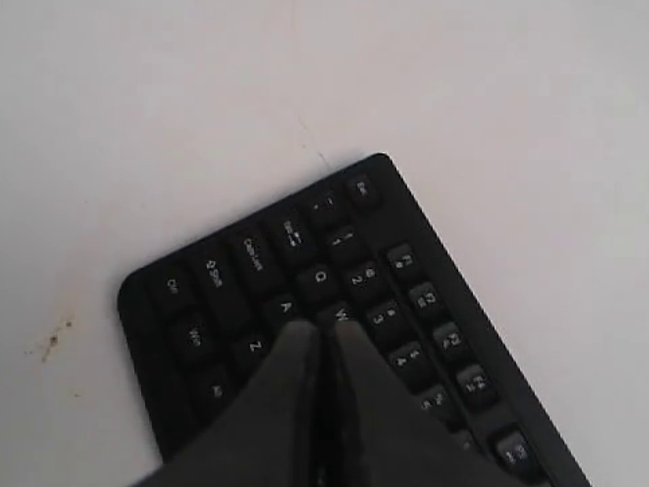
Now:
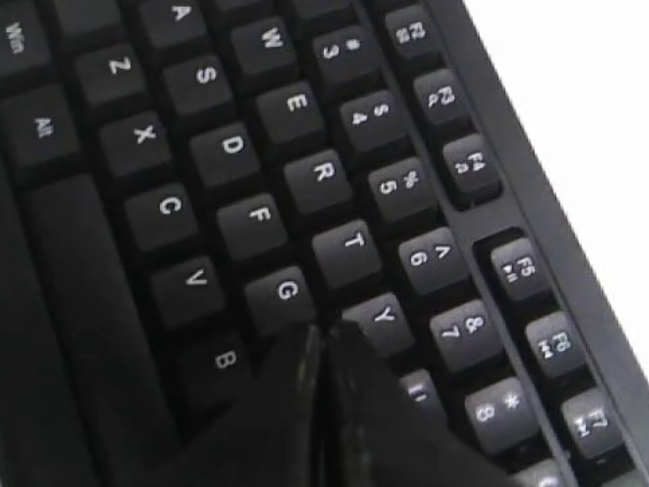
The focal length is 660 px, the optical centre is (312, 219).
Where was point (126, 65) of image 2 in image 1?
[259, 345]
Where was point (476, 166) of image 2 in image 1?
[478, 385]
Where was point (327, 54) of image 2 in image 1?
[376, 322]
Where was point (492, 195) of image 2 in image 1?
[492, 402]
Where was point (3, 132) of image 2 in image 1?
[194, 397]
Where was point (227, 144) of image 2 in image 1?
hidden
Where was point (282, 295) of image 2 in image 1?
hidden
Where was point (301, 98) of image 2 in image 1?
hidden
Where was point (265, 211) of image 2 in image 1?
hidden
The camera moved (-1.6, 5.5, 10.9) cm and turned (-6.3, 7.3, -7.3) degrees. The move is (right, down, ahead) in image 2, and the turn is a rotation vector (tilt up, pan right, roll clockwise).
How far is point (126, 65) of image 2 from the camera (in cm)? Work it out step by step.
Match in image 1: (259, 345)
Lens distortion: small
Without the rotation = (259, 345) rotated by (6.3, -7.3, 7.3) degrees = (163, 260)
Parallax in y = 260 - 65 = 195 px
Pixels from centre = 260 - 219 = 41 px
Depth = (focal length * move down - pixels from centre * move ahead) / parallax = (660 * 5.5 - 41 * 10.9) / 195 = (3630 - 446.9) / 195 = 3183.1 / 195 = 16.3 cm
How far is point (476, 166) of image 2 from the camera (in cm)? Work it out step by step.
Match in image 1: (478, 385)
Lens distortion: small
Without the rotation = (478, 385) rotated by (6.3, -7.3, 7.3) degrees = (372, 321)
Parallax in y = 321 - 166 = 155 px
Pixels from centre = 321 - 219 = 102 px
Depth = (focal length * move down - pixels from centre * move ahead) / parallax = (660 * 5.5 - 102 * 10.9) / 155 = (3630 - 1111.8) / 155 = 2518.2 / 155 = 16.2 cm
